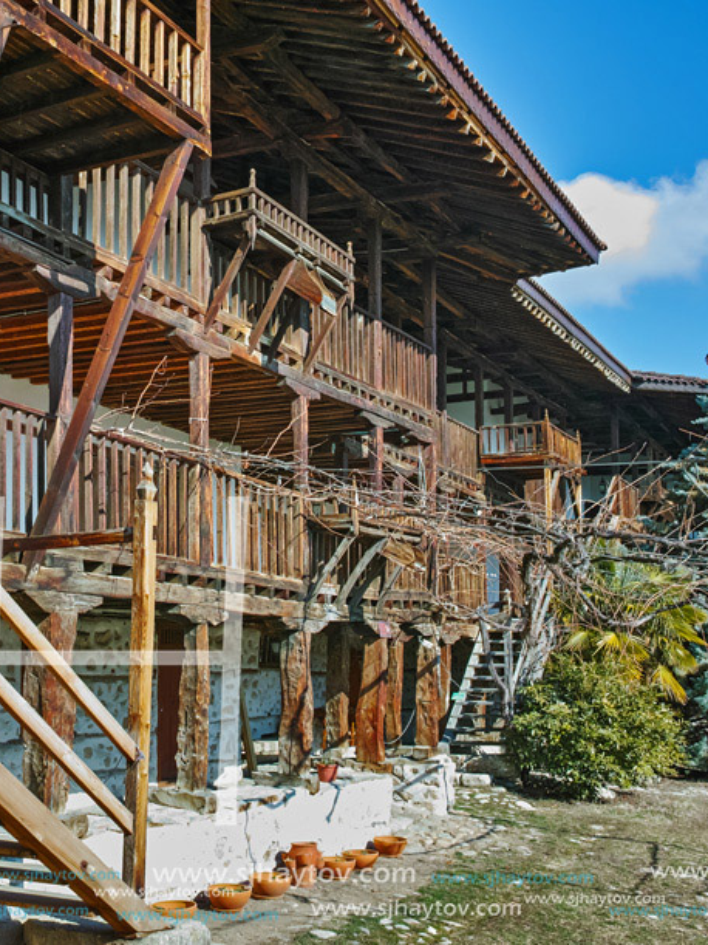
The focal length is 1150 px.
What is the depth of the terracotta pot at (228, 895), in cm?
878.9
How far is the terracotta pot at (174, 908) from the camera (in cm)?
844.5
